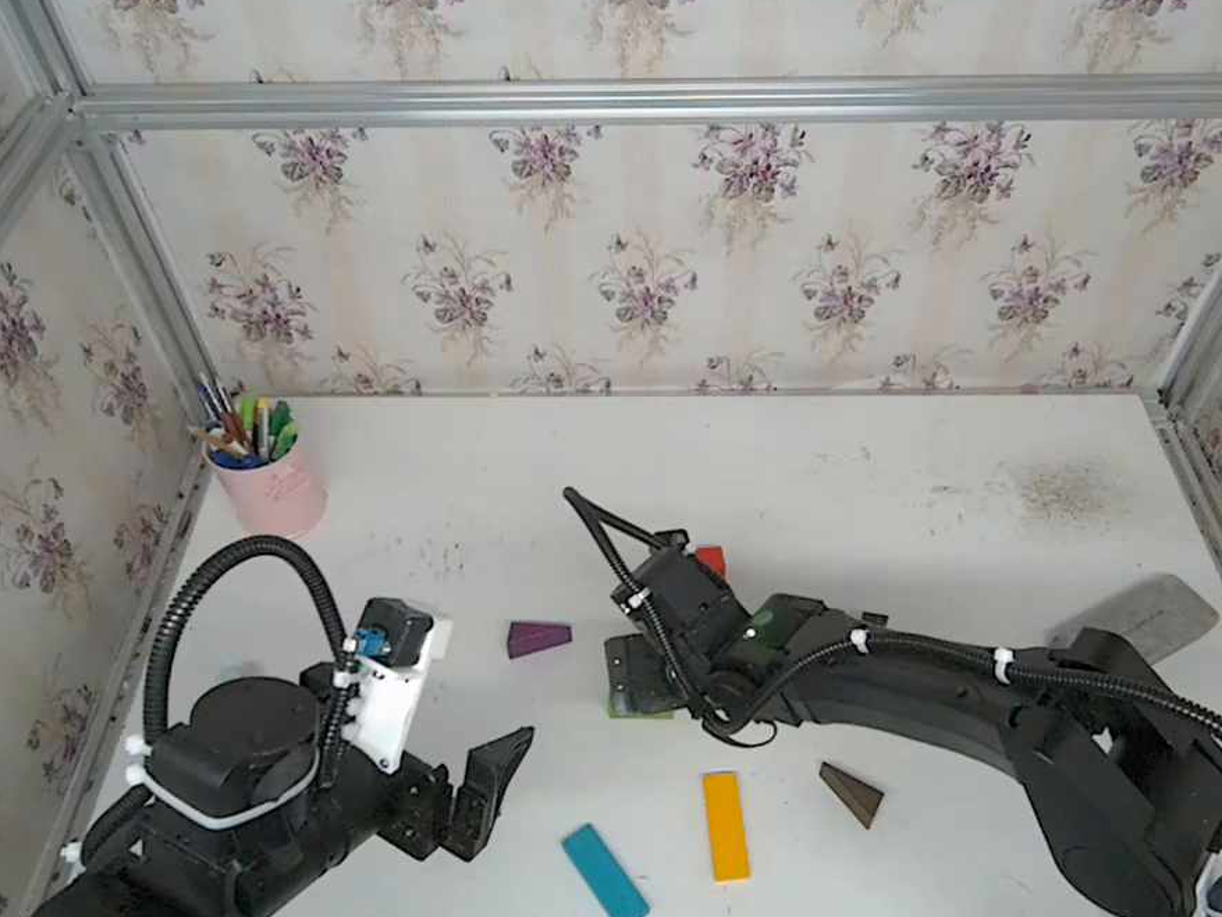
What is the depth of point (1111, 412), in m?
1.236
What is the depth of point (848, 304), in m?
1.184
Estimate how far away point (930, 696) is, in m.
0.569
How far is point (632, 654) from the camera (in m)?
0.828
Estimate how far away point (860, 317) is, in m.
1.198
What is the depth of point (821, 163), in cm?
105.5
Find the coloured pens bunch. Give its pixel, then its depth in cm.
(238, 432), 104.1 cm
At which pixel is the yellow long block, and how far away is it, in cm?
(720, 791), 90.7 cm
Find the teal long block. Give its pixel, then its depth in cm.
(585, 845), 87.1 cm
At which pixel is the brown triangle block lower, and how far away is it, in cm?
(863, 800), 88.2 cm
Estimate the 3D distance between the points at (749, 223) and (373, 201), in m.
0.400
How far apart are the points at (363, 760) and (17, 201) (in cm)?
60.3
